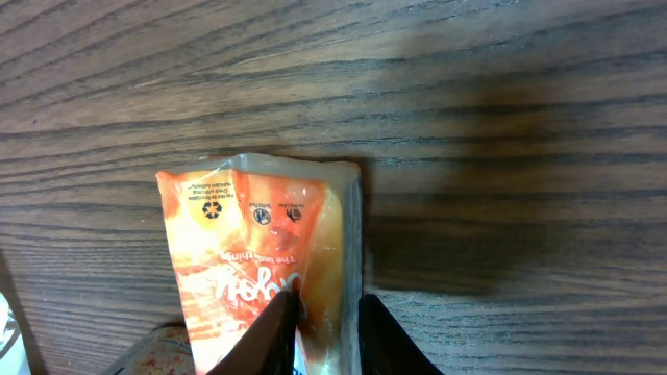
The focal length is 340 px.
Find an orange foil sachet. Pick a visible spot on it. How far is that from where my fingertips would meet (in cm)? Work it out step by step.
Where the fingertips would meet: at (329, 310), depth ≈ 9.5 cm
Orange foil sachet: at (263, 211), depth ≈ 9.3 cm
Ahead = object depth - fingertip depth = 9.3 - 9.5 = -0.2 cm
Right of the fingertips ≈ -1.8 cm
Down from the fingertips ≈ -2.8 cm
Straight-line distance = √(ahead² + right² + down²) = √((-0.2)² + (-1.8)² + (-2.8)²) = 3.3 cm
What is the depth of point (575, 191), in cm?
8.1
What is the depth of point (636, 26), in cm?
7.0
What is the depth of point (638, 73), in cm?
7.2
